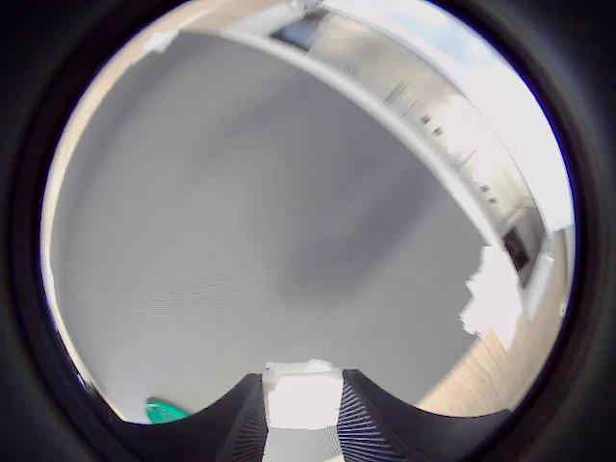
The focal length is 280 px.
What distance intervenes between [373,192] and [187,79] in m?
0.134

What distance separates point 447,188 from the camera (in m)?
0.121

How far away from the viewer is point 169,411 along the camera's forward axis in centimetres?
11.9

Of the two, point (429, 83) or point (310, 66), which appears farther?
point (429, 83)

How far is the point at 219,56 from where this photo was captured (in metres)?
0.118

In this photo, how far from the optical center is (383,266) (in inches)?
4.82

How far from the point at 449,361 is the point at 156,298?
0.174 m

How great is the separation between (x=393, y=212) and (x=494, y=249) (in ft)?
0.243

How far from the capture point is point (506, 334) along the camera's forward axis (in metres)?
0.125

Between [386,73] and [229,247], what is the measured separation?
210mm

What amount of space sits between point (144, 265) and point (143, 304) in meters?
0.024

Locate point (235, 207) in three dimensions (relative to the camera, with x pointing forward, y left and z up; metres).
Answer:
(0.121, 0.034, 0.014)

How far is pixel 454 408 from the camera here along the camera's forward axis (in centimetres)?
12.5

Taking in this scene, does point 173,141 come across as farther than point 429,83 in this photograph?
No

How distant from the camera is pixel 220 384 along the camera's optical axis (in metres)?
0.123

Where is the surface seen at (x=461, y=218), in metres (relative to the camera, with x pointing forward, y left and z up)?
(0.122, -0.080, 0.011)

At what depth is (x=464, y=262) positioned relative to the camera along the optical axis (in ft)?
0.403

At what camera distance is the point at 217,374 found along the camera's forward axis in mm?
123

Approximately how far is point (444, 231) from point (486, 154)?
0.488 ft

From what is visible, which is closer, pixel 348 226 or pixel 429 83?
pixel 348 226

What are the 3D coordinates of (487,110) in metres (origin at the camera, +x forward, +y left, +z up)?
(0.129, -0.138, 0.100)
